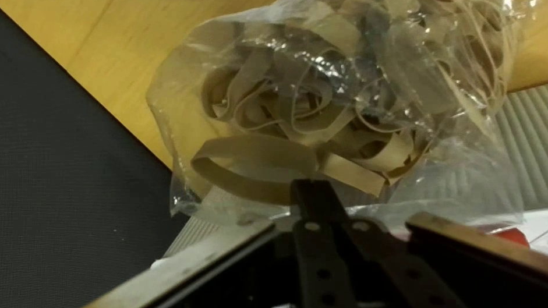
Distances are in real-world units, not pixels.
Prompt: Calculate the distance from pixel (398,25) to pixel (9,222).
Response: About 40.8 centimetres

Prompt: Looking at this photo, would you say pixel (172,35) is nearer to the camera than pixel (398,25)?
Response: Nope

Prompt: how far away is pixel (126,298) from pixel (172,35)
Response: About 37.1 centimetres

